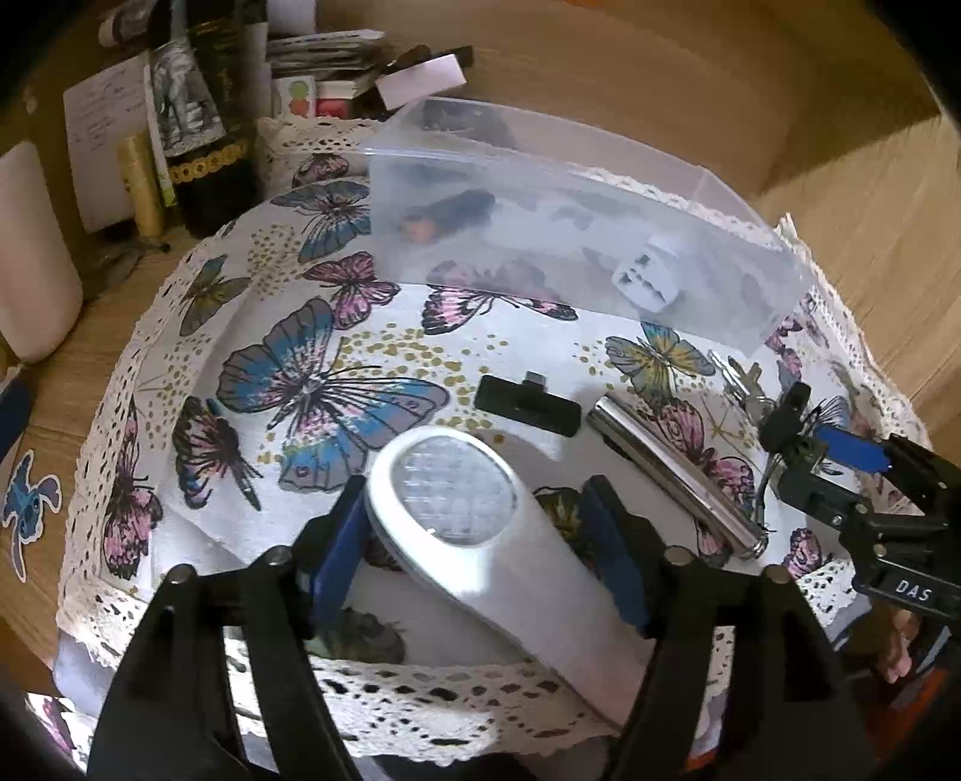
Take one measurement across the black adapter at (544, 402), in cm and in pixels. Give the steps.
Physical size: about 4.5 cm
Edge pixels: (478, 382), (582, 414)
Size in the image = sqrt((582 - 478)^2 + (414 - 382)^2) = 109 px
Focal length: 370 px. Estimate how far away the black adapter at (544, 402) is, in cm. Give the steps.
Distance = focal length * physical size / size in the image = 370 * 4.5 / 109 = 15.3 cm
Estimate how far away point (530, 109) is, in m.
0.308
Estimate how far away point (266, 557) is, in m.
0.068
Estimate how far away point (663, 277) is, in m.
0.171
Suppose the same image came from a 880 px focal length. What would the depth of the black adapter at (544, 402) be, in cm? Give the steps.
Distance = focal length * physical size / size in the image = 880 * 4.5 / 109 = 36.3 cm
